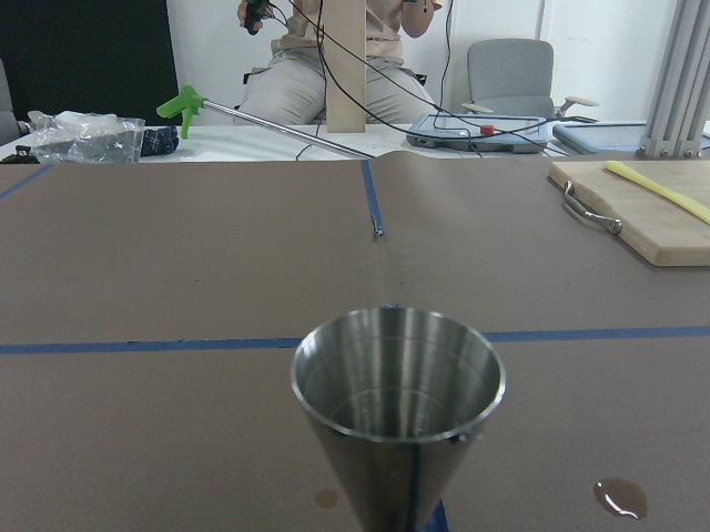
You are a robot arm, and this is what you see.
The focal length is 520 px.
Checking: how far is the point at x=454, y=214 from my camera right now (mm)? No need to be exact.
503 mm.
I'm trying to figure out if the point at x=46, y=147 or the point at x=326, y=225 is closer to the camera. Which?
The nearer one is the point at x=326, y=225.
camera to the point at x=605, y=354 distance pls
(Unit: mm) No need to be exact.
Its depth is about 307 mm.
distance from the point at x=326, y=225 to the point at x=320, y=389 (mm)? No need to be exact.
Just about 361 mm.
